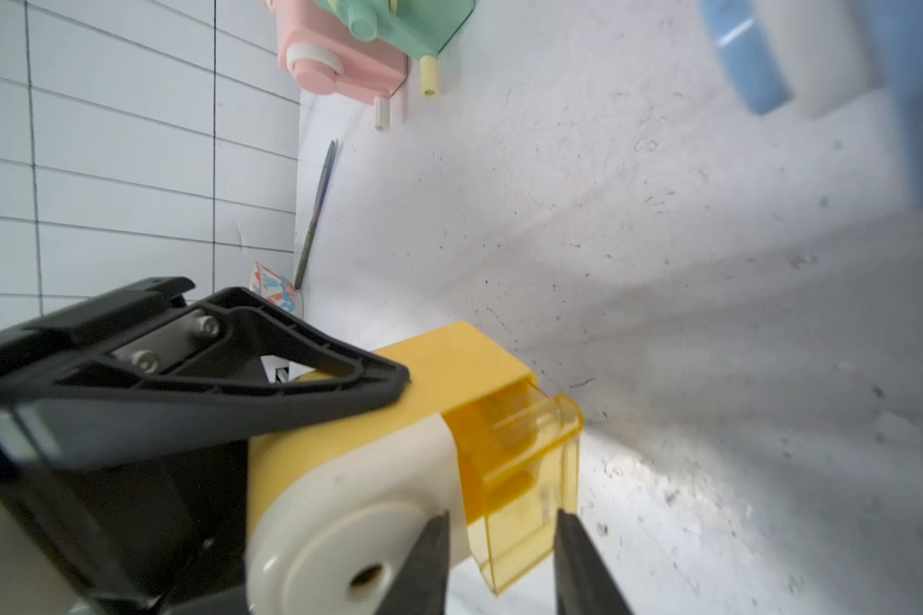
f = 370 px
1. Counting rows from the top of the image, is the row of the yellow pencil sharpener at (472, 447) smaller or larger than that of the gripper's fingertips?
The row number is smaller for the yellow pencil sharpener at (472, 447).
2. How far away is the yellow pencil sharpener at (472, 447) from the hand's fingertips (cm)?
The separation between the fingertips and the yellow pencil sharpener at (472, 447) measures 2.3 centimeters.
